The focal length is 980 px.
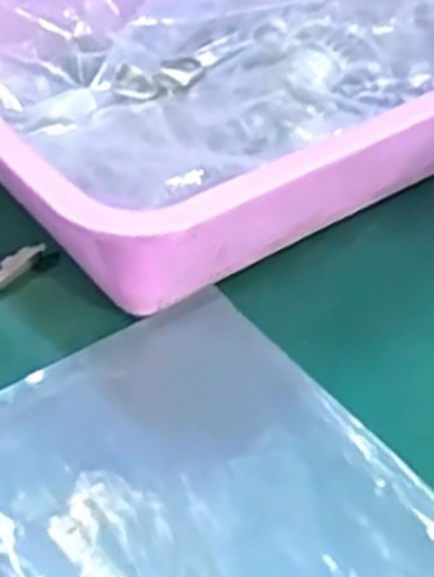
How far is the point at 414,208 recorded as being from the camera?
0.481 m

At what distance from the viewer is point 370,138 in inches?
15.33

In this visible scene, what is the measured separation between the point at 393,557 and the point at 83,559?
0.352ft

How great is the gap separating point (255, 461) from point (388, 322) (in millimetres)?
100

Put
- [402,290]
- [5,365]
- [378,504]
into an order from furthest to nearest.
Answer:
[402,290] → [5,365] → [378,504]

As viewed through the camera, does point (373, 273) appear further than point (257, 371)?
Yes

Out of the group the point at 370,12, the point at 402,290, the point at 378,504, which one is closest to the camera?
the point at 378,504

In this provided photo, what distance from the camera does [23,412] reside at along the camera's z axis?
0.375 m

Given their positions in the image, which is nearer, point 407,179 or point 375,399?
point 375,399

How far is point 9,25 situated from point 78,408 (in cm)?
20.8

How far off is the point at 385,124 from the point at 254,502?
0.158 metres

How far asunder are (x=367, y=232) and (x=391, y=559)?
17.4 cm

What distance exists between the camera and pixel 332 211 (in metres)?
0.448

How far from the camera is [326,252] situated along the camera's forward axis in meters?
0.453

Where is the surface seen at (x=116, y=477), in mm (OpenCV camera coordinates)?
(-37, 69, 357)

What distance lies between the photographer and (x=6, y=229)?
0.448m

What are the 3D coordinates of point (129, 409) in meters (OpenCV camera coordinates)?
(-0.034, 0.047, 0.379)

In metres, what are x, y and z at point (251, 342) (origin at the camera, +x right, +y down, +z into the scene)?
(0.015, 0.023, 0.413)

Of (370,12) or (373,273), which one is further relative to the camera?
(370,12)

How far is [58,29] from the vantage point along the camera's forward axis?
486mm

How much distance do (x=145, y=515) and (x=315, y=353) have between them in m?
0.109

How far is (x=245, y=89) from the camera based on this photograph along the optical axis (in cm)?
46.5

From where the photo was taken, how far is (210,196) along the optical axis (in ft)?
1.168
